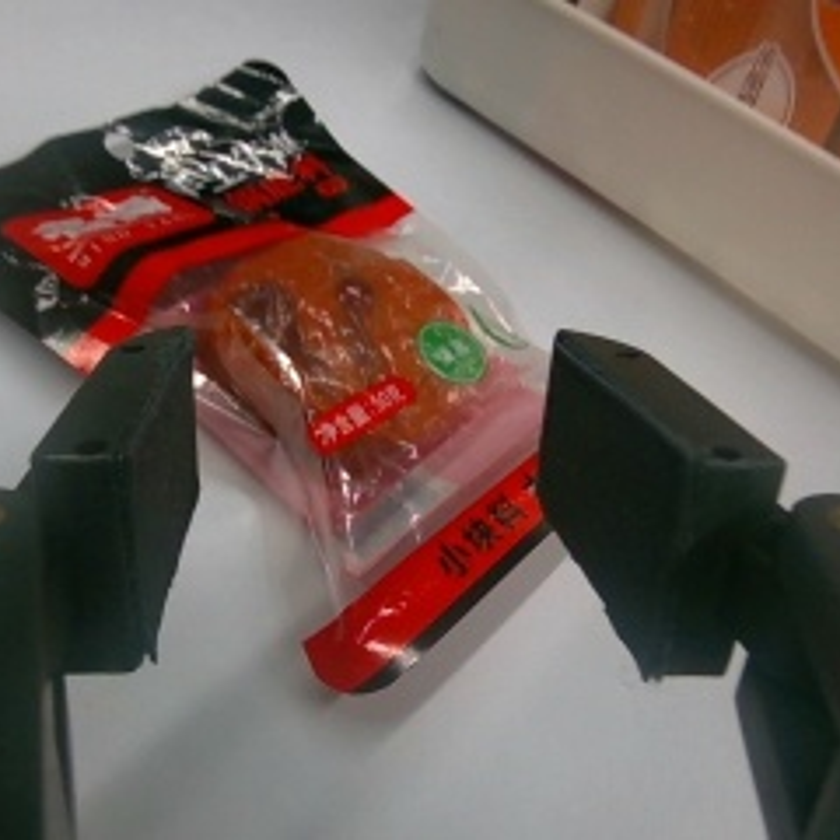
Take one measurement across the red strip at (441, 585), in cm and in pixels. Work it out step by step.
Real size ≈ 1.3 cm
Edge pixels: (413, 551), (460, 607)
Size in the image = √((460 - 413)² + (607 - 551)²) = 73 px
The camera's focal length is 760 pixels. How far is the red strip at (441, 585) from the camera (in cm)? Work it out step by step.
Distance = focal length × real size / size in the image = 760 × 1.3 / 73 = 13.5 cm
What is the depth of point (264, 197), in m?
0.204
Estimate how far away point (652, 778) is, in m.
0.143
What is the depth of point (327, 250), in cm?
18.2
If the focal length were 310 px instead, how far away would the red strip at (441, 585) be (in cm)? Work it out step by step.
Distance = focal length × real size / size in the image = 310 × 1.3 / 73 = 5.5 cm
